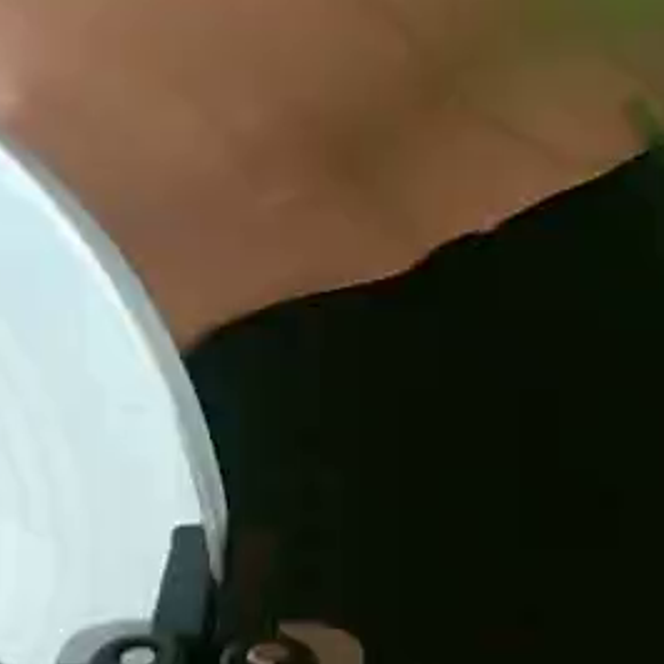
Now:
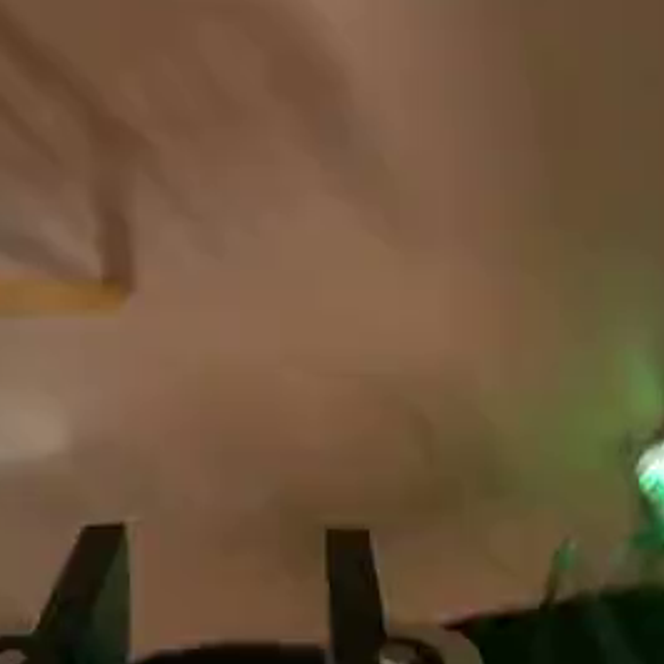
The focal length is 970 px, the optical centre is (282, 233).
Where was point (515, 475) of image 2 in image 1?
[550, 8]
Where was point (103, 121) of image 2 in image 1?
out of view
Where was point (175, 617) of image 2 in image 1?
[215, 287]
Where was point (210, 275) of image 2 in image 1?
out of view
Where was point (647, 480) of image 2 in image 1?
out of view
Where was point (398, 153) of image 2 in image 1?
out of view
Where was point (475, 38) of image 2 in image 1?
out of view
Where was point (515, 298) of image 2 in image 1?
out of view
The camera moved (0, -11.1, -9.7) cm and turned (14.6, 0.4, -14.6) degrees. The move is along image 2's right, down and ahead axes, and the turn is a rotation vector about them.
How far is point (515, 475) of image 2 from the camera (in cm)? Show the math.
In image 1: (550, 8)
Lens distortion: small
Without the rotation = (550, 8) rotated by (-14.6, -0.4, 14.6) degrees = (554, 329)
Parallax in y = 329 − 475 = -146 px
Pixels from centre = 329 − 233 = 96 px
Depth = (focal length × move down − pixels from centre × move ahead) / parallax = (970 × (-11.1) − 96 × (-9.7)) / (-146) = (-10767 − (-931.2)) / (-146) = -9835.8 / (-146) = 67.4 cm
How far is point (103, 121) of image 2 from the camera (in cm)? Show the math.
In image 1: out of view, so can't triangulate
Depth ≈ 47.5 cm
